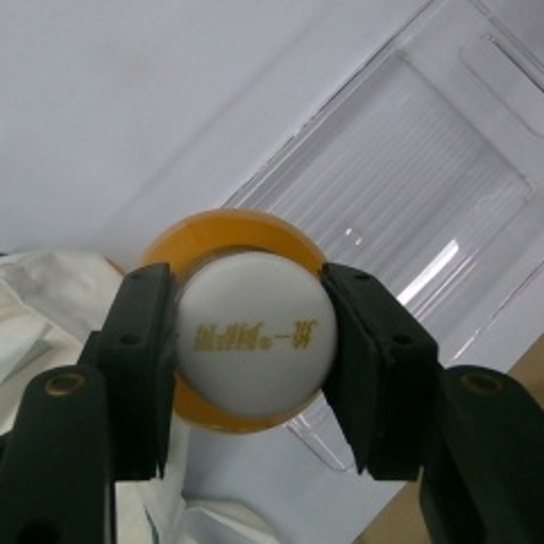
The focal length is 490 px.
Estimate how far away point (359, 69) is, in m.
0.36
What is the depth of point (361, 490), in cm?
35.3
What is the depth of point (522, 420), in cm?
6.2
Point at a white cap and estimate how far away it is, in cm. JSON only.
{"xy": [257, 318], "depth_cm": 9.1}
